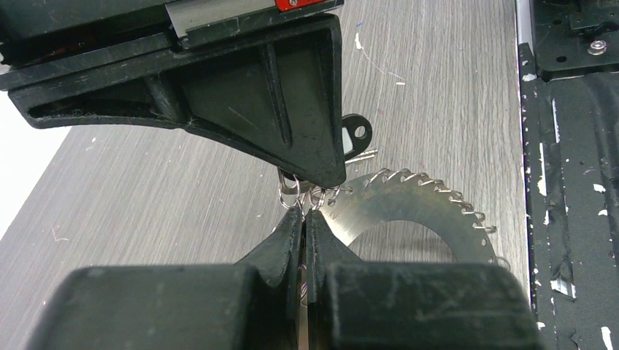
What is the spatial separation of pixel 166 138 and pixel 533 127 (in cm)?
41.4

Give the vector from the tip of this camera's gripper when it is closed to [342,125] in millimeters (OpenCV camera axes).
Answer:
(18, -42, -5)

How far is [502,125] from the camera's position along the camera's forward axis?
0.241 m

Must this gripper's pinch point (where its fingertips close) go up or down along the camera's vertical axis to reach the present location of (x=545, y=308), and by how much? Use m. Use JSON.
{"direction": "down", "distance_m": 0.058}

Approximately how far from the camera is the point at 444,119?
26.5cm

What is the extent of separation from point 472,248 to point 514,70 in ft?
0.557

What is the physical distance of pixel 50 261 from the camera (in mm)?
411

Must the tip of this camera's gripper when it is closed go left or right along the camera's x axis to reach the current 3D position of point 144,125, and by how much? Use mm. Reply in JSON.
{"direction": "left", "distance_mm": 53}

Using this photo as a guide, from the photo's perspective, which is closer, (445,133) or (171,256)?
(445,133)

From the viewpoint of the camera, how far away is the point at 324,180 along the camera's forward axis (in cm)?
15.1

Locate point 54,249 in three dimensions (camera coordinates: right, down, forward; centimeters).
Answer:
(-34.3, 9.7, 42.0)

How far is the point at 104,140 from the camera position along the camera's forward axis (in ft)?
1.647

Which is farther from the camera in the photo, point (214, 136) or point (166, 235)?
point (166, 235)

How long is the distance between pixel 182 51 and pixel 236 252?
0.228 meters

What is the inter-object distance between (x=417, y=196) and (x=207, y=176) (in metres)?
0.254

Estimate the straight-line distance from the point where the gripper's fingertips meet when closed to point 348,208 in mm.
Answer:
31

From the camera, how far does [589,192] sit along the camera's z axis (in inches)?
7.73

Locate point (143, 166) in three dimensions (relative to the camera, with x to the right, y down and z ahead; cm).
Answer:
(-22.3, -1.4, 42.2)

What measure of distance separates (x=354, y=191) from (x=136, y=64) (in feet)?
0.380

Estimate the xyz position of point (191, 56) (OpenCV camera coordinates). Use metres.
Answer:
(-0.035, -0.036, 0.094)

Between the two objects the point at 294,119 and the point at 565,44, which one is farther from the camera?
the point at 565,44

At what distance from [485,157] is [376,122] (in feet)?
0.321

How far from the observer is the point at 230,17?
0.282 feet

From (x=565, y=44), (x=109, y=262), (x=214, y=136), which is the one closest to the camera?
(x=214, y=136)

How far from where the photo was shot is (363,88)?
31.9 cm

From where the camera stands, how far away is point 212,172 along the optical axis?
1.176ft

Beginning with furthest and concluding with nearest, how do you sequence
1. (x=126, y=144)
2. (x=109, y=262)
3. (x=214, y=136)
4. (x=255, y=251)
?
1. (x=126, y=144)
2. (x=109, y=262)
3. (x=214, y=136)
4. (x=255, y=251)
